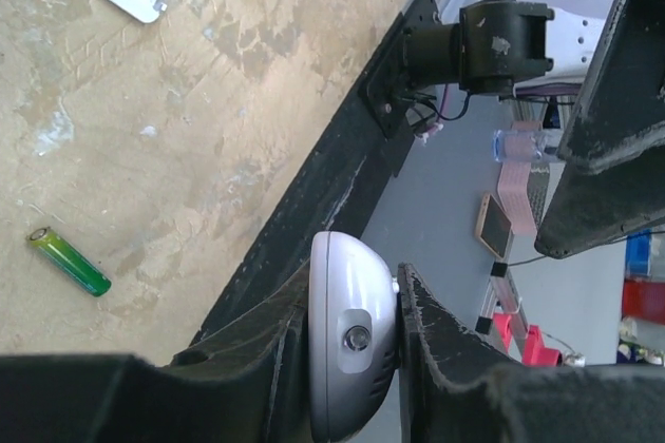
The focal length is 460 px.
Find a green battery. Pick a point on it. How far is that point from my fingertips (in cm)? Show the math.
Where the fingertips would meet: pixel (363, 268), depth ≈ 14.8 cm
Green battery: pixel (43, 239), depth ≈ 20.6 cm
Forward = object depth − fingertip depth = 20.6 − 14.8 = 5.8 cm
Right of the fingertips ≈ -15.0 cm
Down from the fingertips ≈ -0.3 cm
Distance = √(forward² + right² + down²) = √(5.8² + (-15.0)² + (-0.3)²) = 16.1 cm
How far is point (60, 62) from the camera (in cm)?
21.5
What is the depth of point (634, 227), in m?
0.188
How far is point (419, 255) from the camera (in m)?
0.571
